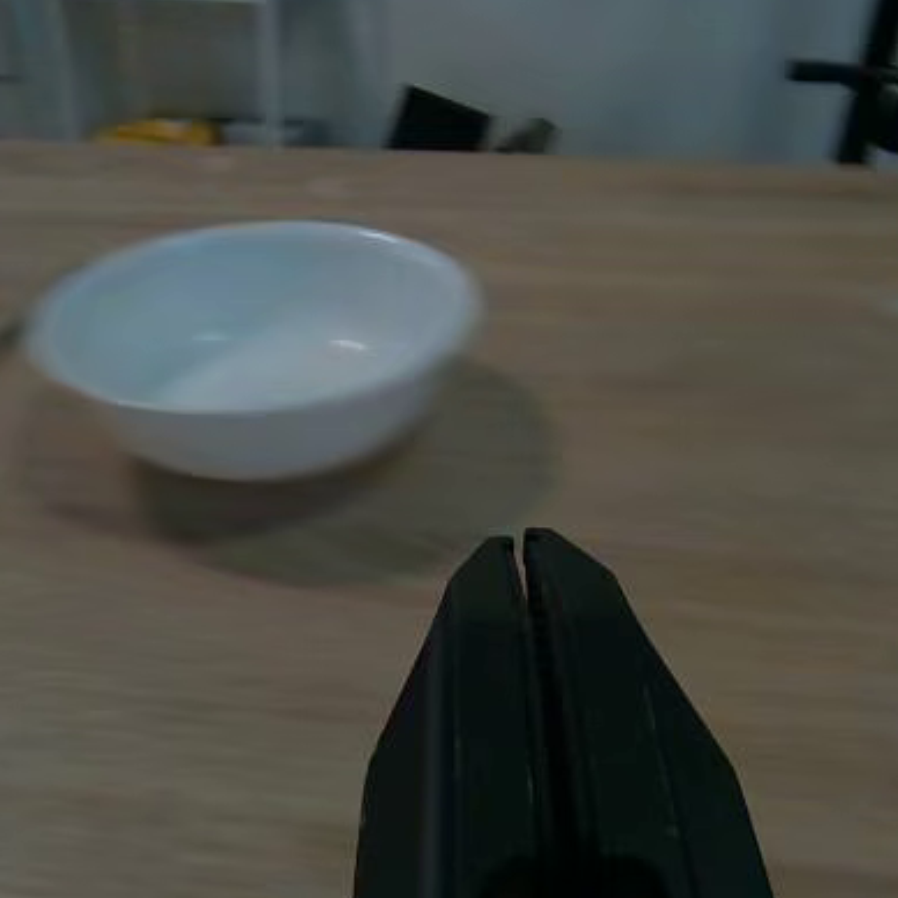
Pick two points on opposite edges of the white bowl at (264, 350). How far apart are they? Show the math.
Real size ≈ 13.7 cm
Edges: (31, 350), (459, 350)
Size in pixels = 459 − 31 = 428 px
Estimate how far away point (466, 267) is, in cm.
47.6
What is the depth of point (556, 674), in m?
0.079
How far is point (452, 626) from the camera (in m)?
0.085
